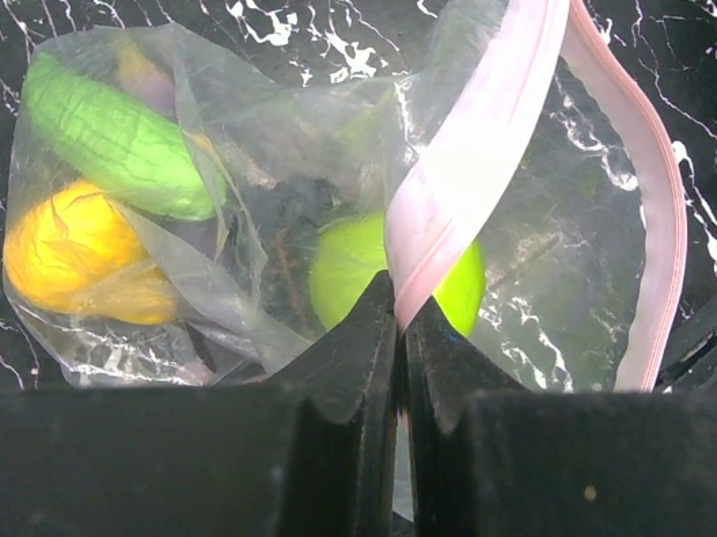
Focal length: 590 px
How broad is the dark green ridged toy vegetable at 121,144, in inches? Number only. 1.7
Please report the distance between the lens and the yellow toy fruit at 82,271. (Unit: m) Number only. 0.277
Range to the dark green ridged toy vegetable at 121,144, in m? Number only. 0.272
